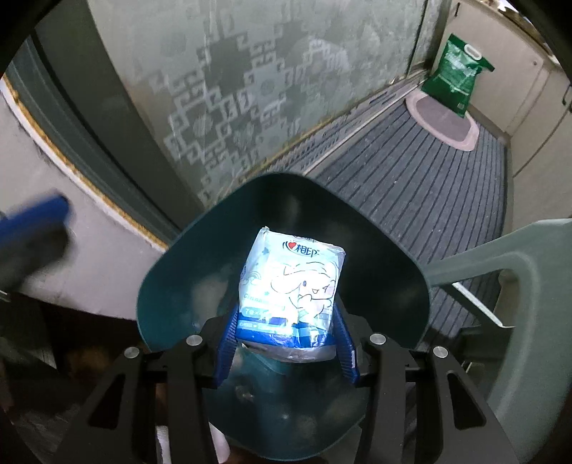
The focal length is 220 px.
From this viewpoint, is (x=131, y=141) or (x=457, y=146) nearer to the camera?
(x=131, y=141)

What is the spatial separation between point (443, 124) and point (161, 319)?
1.116 m

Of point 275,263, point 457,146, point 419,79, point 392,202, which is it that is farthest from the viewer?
point 419,79

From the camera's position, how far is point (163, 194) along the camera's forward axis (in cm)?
24.7

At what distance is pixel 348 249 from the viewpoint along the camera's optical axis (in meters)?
0.239

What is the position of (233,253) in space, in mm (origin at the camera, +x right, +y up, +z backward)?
(-67, -17, -282)

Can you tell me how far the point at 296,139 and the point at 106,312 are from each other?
0.456m

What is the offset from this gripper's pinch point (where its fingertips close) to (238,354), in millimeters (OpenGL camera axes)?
(-94, -188, -255)

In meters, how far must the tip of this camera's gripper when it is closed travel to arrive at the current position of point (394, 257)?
0.122

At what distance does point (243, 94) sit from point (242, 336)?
0.916 ft

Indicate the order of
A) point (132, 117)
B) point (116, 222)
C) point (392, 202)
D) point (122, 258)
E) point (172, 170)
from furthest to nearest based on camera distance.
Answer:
point (392, 202), point (172, 170), point (122, 258), point (116, 222), point (132, 117)

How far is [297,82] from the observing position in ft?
0.945

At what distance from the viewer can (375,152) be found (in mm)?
589

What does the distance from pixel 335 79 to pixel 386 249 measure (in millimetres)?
368

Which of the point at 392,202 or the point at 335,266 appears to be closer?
the point at 335,266

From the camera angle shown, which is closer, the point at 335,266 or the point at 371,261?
the point at 335,266

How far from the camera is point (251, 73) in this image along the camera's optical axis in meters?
0.220

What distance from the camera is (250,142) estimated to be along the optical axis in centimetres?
32.1

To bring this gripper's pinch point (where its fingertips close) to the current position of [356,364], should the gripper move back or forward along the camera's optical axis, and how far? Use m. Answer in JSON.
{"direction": "back", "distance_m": 0.063}

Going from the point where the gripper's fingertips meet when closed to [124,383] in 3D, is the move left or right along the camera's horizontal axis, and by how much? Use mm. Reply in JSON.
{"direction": "left", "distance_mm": 53}

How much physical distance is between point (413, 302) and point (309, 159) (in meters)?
0.398

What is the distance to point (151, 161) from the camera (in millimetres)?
201

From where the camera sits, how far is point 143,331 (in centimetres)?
15.1

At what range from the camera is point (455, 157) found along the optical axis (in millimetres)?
597

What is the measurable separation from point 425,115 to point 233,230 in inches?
37.30

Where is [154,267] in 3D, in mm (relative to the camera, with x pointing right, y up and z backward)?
(-119, -24, -174)

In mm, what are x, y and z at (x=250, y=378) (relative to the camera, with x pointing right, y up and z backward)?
(-69, -272, -369)
